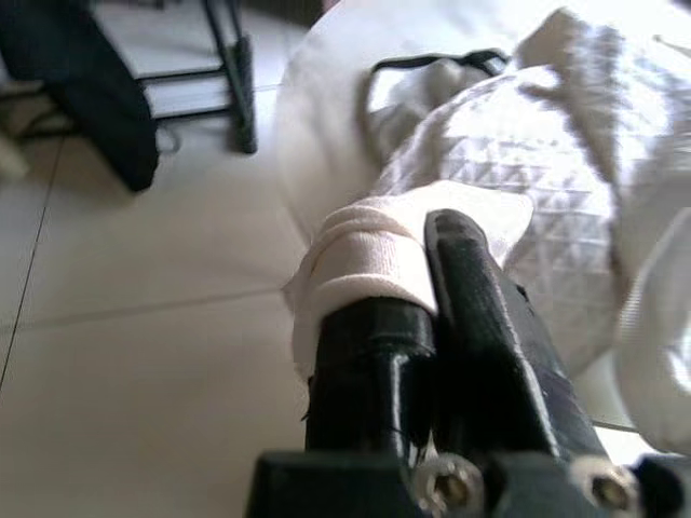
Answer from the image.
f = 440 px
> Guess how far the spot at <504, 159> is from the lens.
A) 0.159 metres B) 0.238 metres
B) 0.238 metres
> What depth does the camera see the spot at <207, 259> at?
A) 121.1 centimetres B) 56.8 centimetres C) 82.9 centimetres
C) 82.9 centimetres
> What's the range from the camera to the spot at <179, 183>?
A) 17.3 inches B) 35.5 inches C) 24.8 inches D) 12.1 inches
B) 35.5 inches
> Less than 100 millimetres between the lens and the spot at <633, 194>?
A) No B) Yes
A) No
